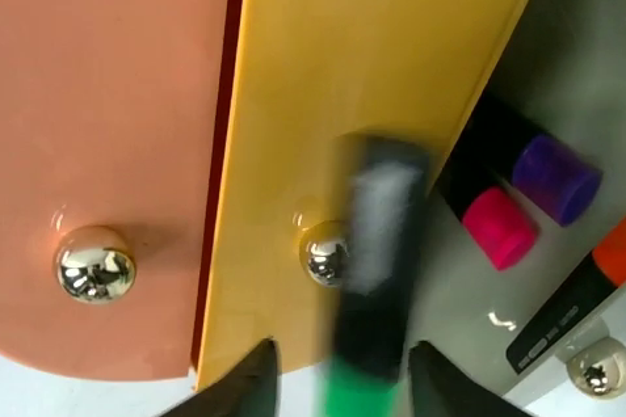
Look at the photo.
the peach drawer at (71,125) distance from fingertips (mm): 91
the green-capped highlighter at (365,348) left/right from fingers (mm; positive means right): +6
hand lateral shift for the yellow-orange drawer at (345,71) (mm; use signs: + is right): +1
forward gripper travel left to the yellow-orange drawer at (345,71) (mm): 44
end effector to the green-capped highlighter axial (mm): 8
